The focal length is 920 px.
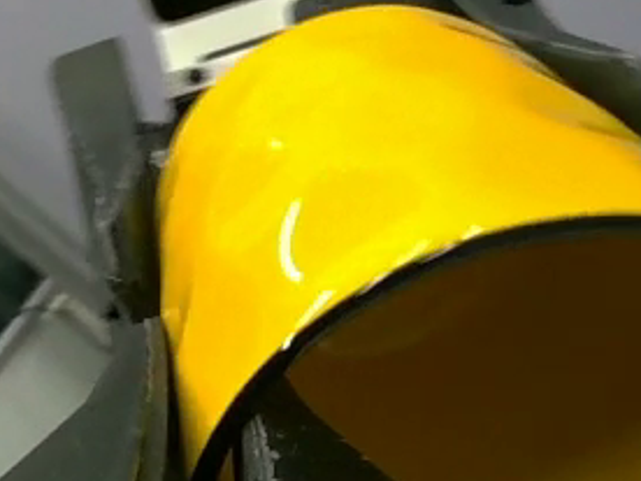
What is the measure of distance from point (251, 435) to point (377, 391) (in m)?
0.08

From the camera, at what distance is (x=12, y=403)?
2914 millimetres

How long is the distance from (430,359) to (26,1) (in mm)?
555

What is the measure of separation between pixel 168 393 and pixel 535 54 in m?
0.12

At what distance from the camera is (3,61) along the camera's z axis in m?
0.67

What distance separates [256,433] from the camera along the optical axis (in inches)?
3.88

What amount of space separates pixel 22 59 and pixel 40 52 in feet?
0.06

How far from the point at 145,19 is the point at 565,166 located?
0.57 m

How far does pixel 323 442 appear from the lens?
0.10m

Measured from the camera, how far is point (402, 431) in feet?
0.56

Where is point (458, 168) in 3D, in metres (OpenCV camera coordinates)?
(0.017, -0.009, 0.116)

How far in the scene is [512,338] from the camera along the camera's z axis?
174 millimetres

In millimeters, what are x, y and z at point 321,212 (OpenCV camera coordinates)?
(0, -4, 119)

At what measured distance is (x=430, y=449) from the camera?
0.17 meters

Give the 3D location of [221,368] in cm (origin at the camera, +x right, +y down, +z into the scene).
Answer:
(-1.2, 1.6, 11.4)

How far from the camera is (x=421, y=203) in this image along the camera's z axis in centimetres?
11.3

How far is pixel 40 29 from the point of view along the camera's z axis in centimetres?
65.1
